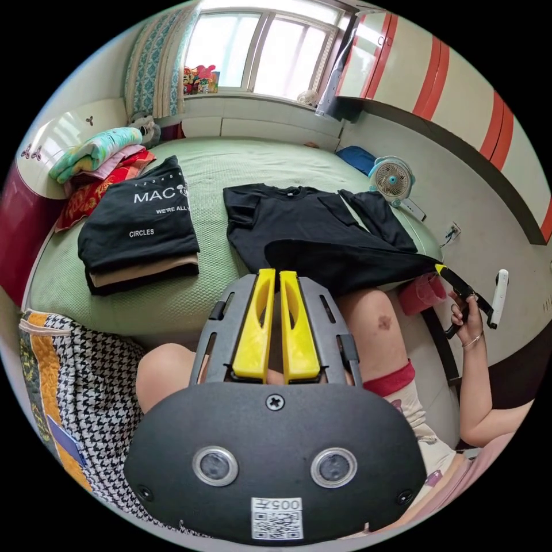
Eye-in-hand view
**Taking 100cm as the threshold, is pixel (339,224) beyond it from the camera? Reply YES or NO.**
NO

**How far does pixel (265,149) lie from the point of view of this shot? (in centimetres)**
113.2

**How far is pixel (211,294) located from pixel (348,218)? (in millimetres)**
618

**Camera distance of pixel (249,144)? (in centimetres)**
119.7

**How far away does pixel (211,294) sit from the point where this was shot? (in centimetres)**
38.7

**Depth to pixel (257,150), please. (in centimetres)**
107.5

